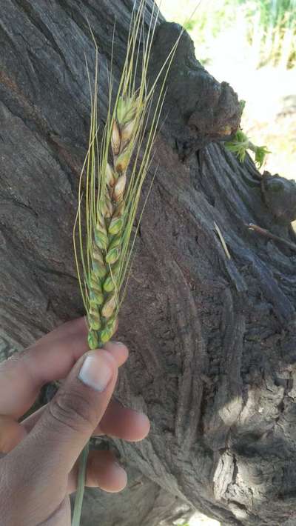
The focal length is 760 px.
<question>Along its longest axis, how long is the green wheat spikelet at (112, 228)? I need it in m. Return JSON.</question>
<answer>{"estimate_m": 0.098}</answer>
<question>Could you tell me the width of the green wheat spikelet at (112, 228)? I need it in m. Return JSON.</question>
<answer>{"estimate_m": 0.011}</answer>
<question>what depth is the green wheat spikelet at (112, 228) at
I need it in m. Return JSON.</question>
<answer>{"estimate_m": 0.291}</answer>
